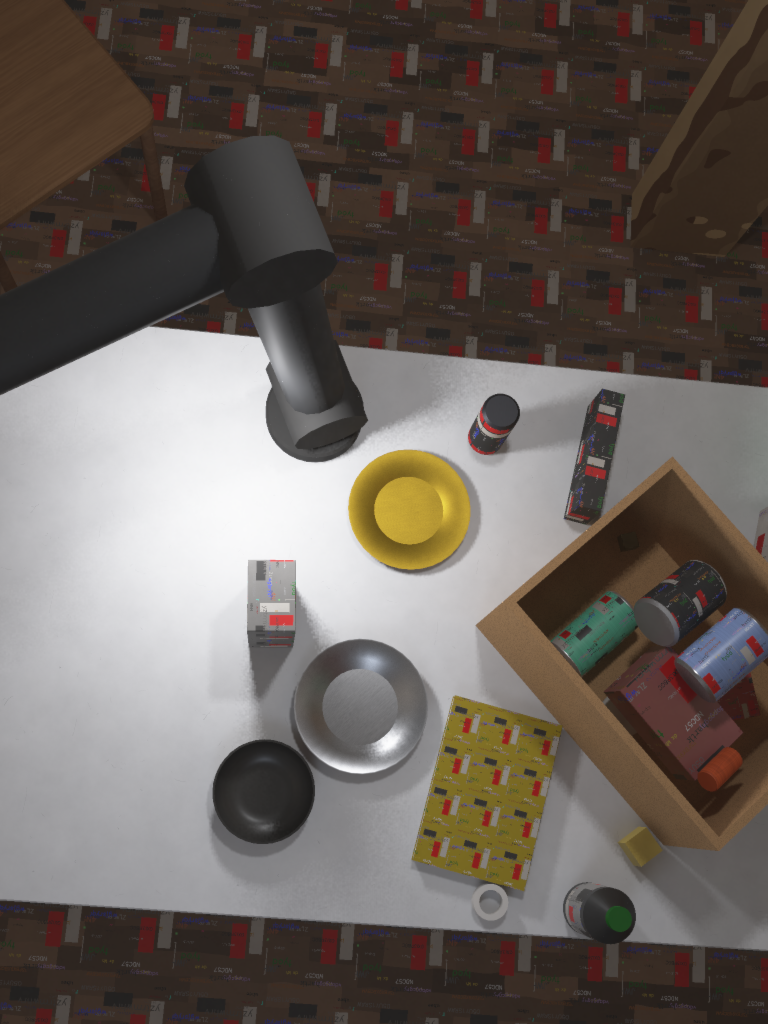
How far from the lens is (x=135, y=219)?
286.2 cm

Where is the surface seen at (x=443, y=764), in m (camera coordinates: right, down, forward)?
(0.082, 0.347, 1.720)

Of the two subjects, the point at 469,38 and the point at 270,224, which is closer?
the point at 270,224

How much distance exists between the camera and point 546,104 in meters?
3.025

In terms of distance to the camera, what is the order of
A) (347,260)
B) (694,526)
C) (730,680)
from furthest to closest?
(347,260), (694,526), (730,680)

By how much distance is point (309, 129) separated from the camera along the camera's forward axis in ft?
9.689

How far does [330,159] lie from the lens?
294.1 cm

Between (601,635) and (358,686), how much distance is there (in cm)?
34.5

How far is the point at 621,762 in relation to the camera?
1.628m

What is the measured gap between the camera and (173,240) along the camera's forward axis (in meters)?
1.129

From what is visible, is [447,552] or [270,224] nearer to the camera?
[270,224]

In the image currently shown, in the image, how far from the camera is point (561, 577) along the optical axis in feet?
5.945

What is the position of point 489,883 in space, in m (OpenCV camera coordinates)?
(0.143, 0.504, 1.700)

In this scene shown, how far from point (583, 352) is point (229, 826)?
159.7cm

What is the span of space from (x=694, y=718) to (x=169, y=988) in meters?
1.377

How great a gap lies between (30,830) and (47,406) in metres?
0.592

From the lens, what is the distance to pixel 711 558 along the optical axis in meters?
1.721
